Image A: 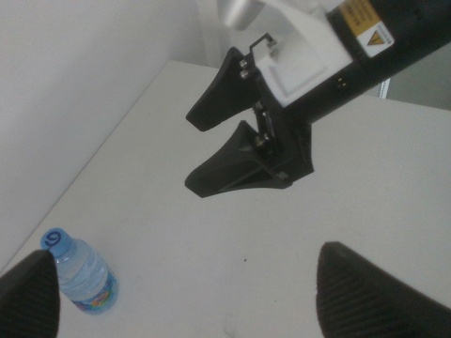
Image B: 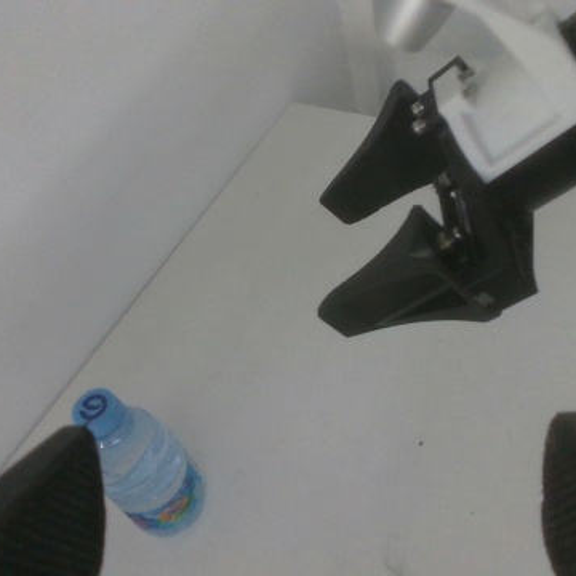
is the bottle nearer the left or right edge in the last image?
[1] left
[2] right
1

